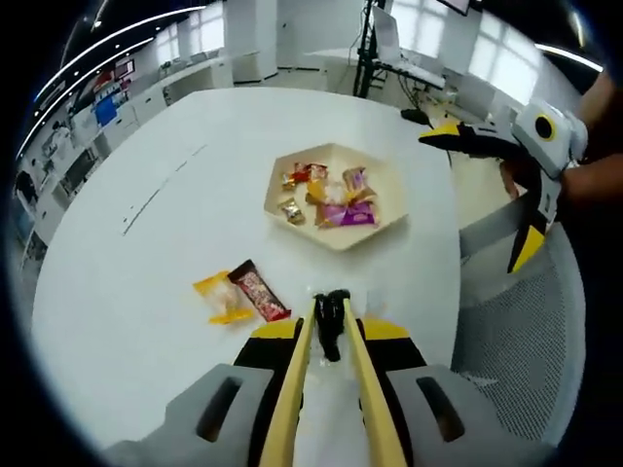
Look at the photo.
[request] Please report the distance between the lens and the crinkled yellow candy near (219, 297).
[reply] About 20.5 cm
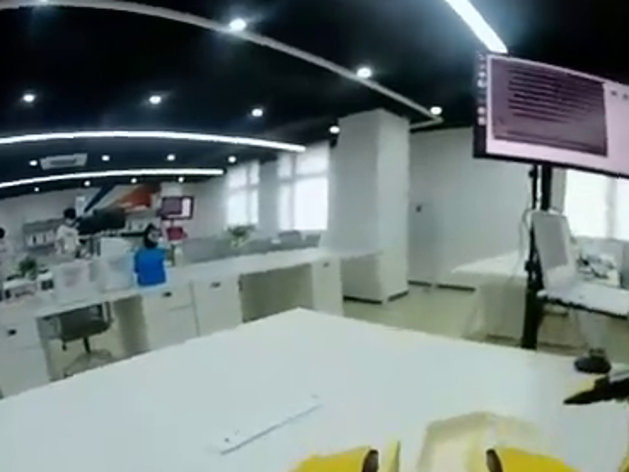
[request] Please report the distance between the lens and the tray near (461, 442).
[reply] About 46.2 cm
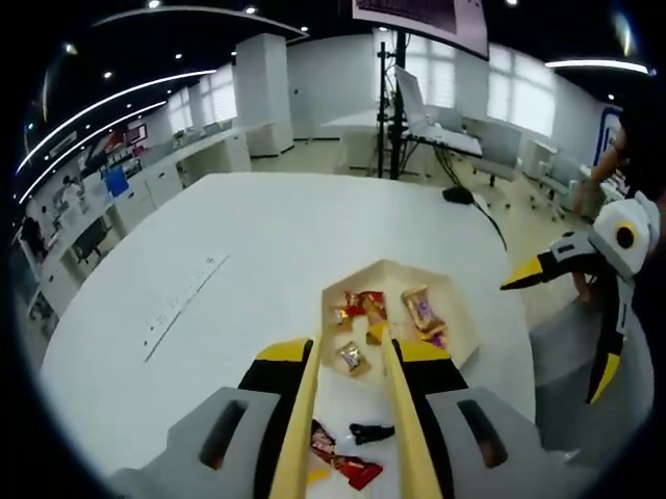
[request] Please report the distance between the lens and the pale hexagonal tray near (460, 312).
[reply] About 26.9 cm
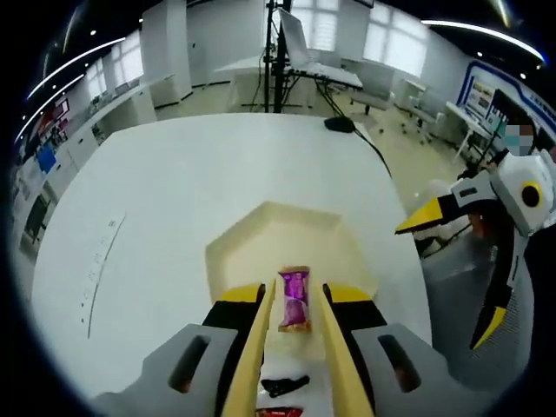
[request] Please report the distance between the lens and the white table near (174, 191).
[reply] About 31.7 cm
